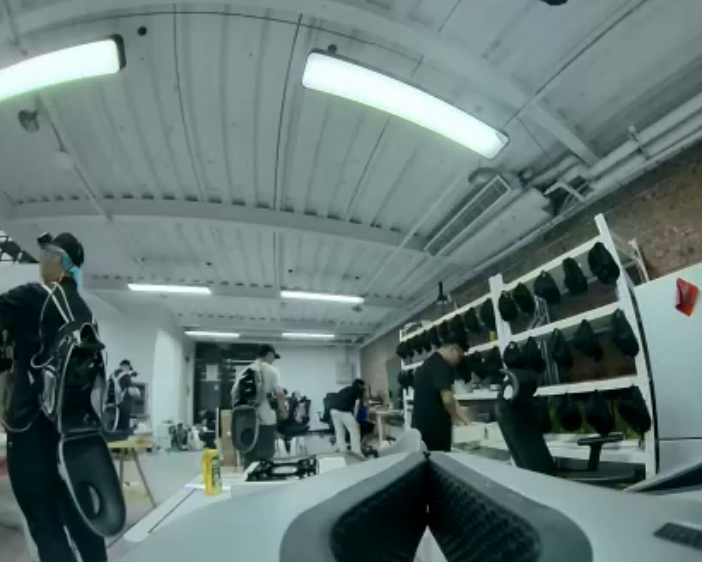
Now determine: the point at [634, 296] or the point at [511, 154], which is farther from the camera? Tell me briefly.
The point at [511, 154] is farther.
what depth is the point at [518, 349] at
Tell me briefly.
I'd say 5 ft.
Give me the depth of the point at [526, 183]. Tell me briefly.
Around 6 ft.
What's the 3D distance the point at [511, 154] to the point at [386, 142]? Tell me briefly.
It's about 4 ft.
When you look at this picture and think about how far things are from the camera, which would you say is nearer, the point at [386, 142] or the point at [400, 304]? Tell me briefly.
The point at [386, 142] is nearer.
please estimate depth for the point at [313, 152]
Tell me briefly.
It's roughly 7 ft from the lens.
